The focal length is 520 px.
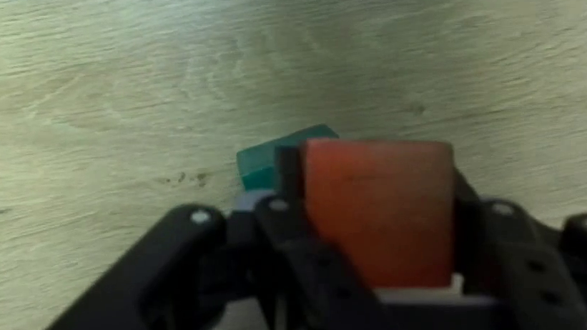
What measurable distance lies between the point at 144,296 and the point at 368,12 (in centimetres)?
23.3

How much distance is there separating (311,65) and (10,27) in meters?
0.164

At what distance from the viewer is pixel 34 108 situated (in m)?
0.278

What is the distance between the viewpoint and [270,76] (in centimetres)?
29.1

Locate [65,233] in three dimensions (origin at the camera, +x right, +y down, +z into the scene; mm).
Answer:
(-131, 40, 295)

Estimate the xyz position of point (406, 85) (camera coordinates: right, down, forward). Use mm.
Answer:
(64, -46, 303)

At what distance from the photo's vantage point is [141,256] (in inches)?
4.28

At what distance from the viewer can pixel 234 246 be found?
122 mm

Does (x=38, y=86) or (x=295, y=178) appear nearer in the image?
(x=295, y=178)

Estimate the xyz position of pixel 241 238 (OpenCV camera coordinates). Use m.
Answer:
(-0.012, 0.017, 0.124)

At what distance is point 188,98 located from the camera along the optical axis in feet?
0.946

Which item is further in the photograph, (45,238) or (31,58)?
(45,238)

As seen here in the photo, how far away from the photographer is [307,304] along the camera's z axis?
0.092 m

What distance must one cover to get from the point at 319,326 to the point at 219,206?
22.4 cm

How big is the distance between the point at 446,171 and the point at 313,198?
0.036 meters

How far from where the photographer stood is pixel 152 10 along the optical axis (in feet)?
0.904

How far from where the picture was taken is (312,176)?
0.457 feet

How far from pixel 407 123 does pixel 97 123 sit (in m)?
0.176

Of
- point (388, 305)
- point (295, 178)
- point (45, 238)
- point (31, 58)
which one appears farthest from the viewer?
point (45, 238)

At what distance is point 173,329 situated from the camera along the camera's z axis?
0.116 m

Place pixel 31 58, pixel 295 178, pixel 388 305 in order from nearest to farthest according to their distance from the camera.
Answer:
pixel 388 305
pixel 295 178
pixel 31 58

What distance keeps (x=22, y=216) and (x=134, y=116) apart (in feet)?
0.285

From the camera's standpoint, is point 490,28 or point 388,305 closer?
point 388,305
